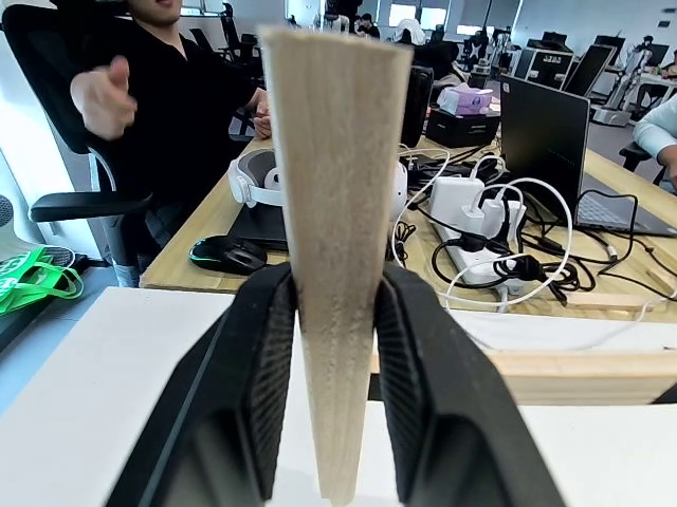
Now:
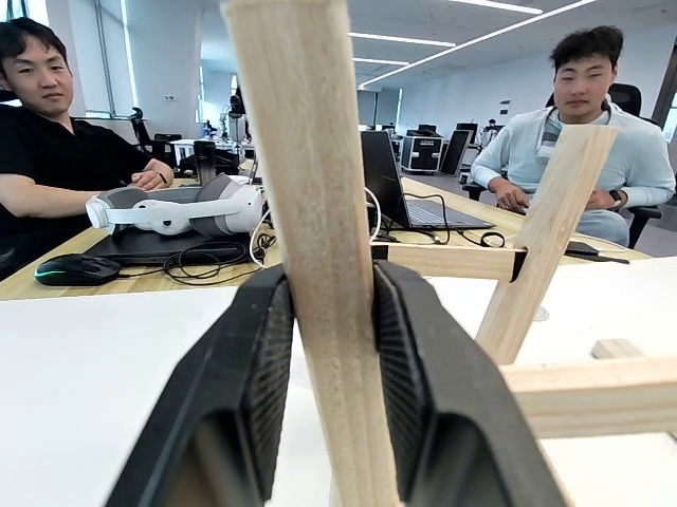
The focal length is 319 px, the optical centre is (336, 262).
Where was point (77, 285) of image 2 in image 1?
[230, 273]
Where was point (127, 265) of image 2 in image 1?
[268, 250]
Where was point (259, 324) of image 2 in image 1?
on the gripper
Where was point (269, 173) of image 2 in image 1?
moved
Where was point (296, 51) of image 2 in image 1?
moved
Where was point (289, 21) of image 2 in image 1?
moved
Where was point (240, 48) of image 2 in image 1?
moved
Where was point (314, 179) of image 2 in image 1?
moved
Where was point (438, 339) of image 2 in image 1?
on the gripper
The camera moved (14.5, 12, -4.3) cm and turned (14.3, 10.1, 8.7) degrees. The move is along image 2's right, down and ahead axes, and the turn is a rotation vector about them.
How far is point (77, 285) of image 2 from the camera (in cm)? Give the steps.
In image 1: (230, 273)
Lens distortion: small
Without the rotation = (230, 273) rotated by (-14.3, -10.1, -8.7) degrees = (165, 383)
Shift in y = 383 - 285 = 98 px
Pixels from centre = 383 - 262 = 121 px
Depth = (focal length · move down - pixels from centre · move ahead) / shift = (319 · 12 - 121 · (-4.3)) / 98 = (3828 - (-520.3)) / 98 = 4348.3 / 98 = 44.4 cm
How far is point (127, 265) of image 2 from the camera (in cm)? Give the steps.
In image 1: (268, 250)
Lens distortion: small
Without the rotation = (268, 250) rotated by (-14.3, -10.1, -8.7) degrees = (209, 348)
Shift in y = 348 - 265 = 83 px
Pixels from centre = 348 - 262 = 86 px
Depth = (focal length · move down - pixels from centre · move ahead) / shift = (319 · 12 - 86 · (-4.3)) / 83 = (3828 - (-369.8)) / 83 = 4197.8 / 83 = 50.6 cm
